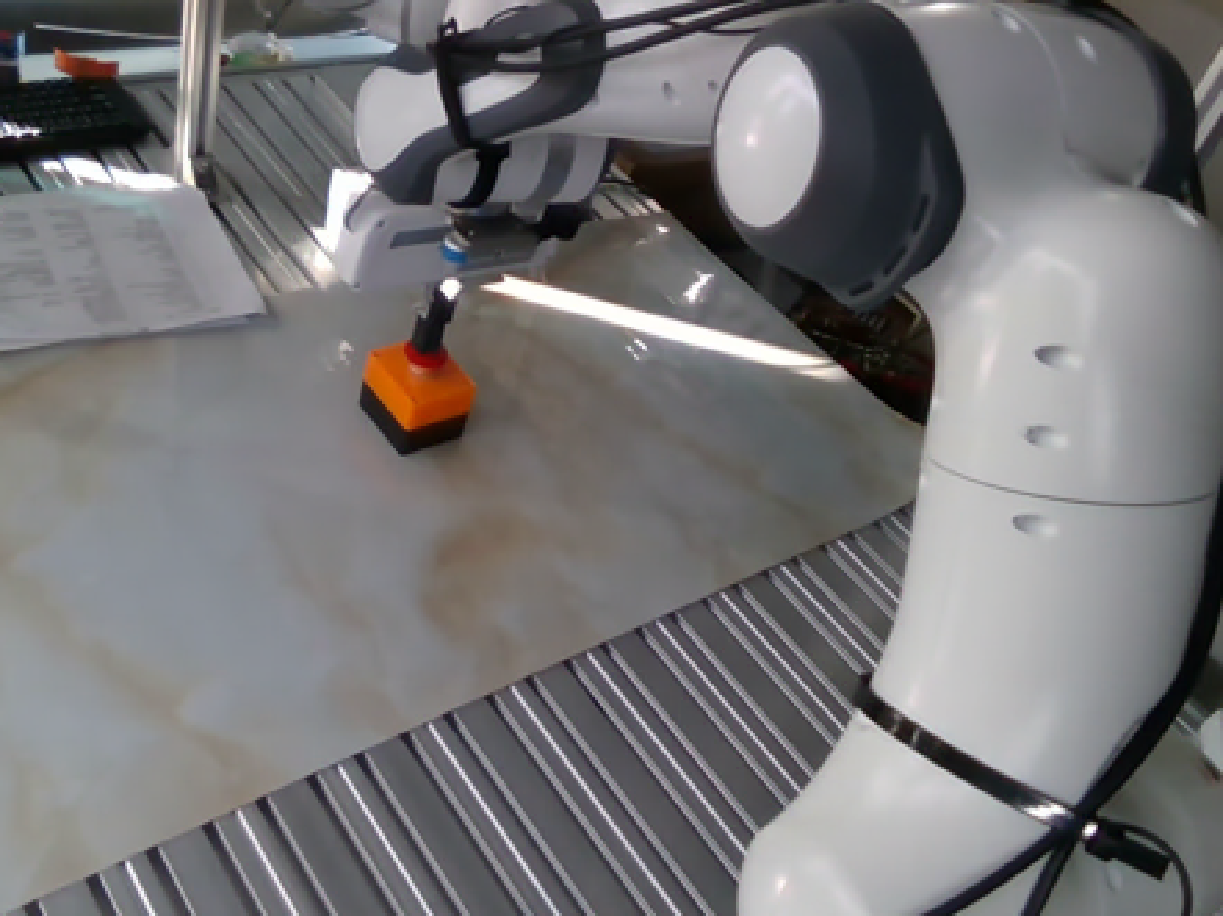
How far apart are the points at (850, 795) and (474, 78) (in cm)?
44.8
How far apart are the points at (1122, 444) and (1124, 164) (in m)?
0.139
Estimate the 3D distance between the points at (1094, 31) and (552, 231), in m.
0.579
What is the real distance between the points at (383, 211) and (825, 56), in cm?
53.3
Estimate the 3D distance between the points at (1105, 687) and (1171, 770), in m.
0.125
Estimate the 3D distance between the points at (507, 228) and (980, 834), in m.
0.679
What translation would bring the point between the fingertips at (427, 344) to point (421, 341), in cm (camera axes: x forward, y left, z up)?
-1.5, 0.4, 0.1
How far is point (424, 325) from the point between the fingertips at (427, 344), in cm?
2.9
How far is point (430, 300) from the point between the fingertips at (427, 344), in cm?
6.1
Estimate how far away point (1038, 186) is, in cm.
47.7
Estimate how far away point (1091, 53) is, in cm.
50.6
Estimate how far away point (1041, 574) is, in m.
0.469
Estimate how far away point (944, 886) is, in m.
0.487
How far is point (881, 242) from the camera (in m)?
0.476
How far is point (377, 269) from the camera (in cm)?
98.7
